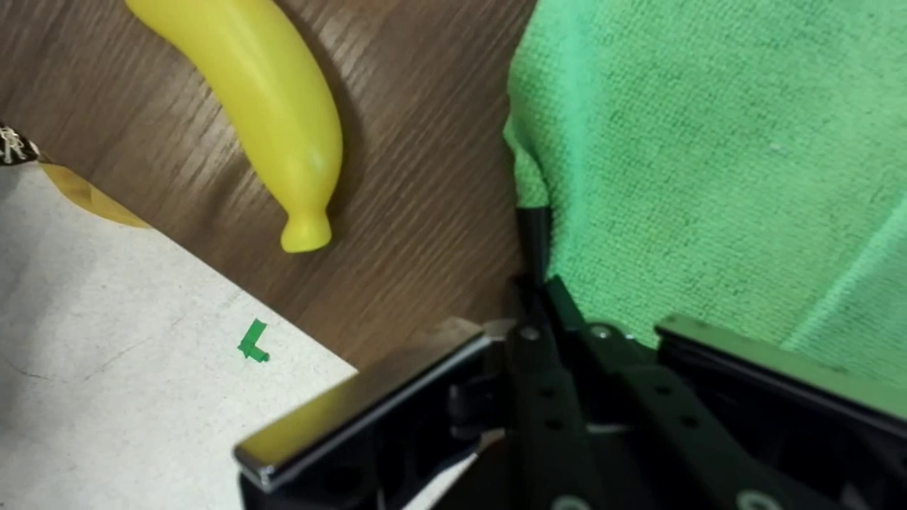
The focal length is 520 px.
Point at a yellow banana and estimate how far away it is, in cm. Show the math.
Location: (283, 121)
Endpoints: (230, 120), (317, 64)
Apparent size = √((317 − 230)² + (120 − 64)²) = 103 px
Actual size ≈ 3.1 cm
Depth = focal length × actual size ÷ apparent size = 520 × 3.1 ÷ 103 = 15.7 cm
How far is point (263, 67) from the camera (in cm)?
14.8
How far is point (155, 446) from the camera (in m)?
1.008
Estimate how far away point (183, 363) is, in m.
0.961
